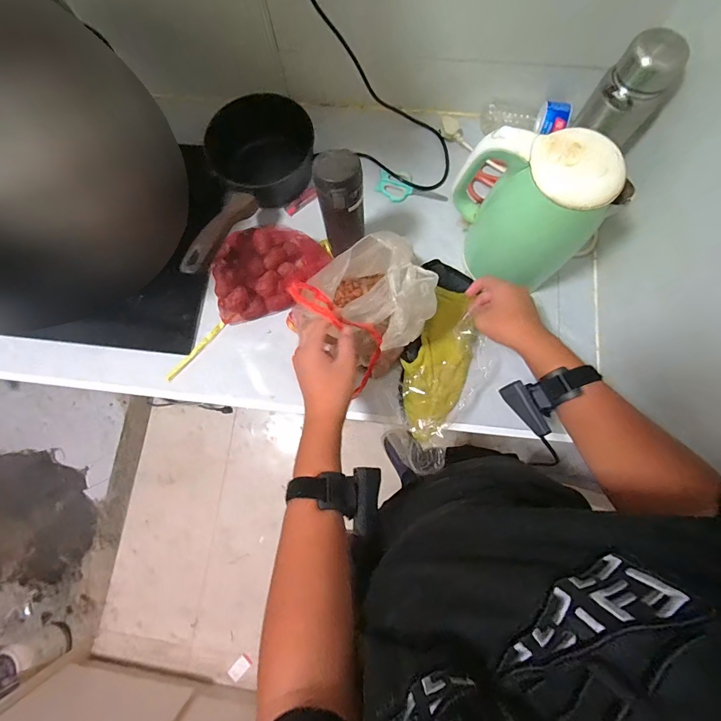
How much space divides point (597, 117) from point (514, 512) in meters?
0.559

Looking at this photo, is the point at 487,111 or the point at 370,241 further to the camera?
the point at 487,111

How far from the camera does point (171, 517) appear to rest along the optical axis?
1.331 m

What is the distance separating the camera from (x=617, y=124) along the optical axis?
51.6 centimetres

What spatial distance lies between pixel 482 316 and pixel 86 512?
151.4 cm

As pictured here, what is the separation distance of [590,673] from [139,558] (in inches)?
58.19

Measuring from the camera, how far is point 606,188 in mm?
420

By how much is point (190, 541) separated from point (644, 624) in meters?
1.407

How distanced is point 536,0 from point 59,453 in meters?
1.839

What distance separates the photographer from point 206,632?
1.253m

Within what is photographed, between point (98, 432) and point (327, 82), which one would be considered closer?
point (327, 82)

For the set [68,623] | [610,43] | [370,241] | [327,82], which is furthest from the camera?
[68,623]

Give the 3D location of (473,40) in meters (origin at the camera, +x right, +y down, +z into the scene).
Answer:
(0.220, -0.626, 0.705)

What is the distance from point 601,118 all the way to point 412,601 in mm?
653

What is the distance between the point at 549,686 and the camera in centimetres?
20.8

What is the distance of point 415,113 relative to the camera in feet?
2.301

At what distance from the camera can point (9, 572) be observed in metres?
1.331

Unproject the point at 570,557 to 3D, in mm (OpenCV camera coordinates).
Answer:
(143, 133, 268)

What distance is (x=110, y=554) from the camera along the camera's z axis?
132.8 cm

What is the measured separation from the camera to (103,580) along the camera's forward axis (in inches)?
51.36

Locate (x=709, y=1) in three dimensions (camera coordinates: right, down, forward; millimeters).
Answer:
(428, -442, 446)

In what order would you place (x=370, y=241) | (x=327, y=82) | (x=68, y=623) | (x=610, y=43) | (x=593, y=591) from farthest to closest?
1. (x=68, y=623)
2. (x=327, y=82)
3. (x=610, y=43)
4. (x=370, y=241)
5. (x=593, y=591)

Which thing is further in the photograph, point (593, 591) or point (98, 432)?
point (98, 432)
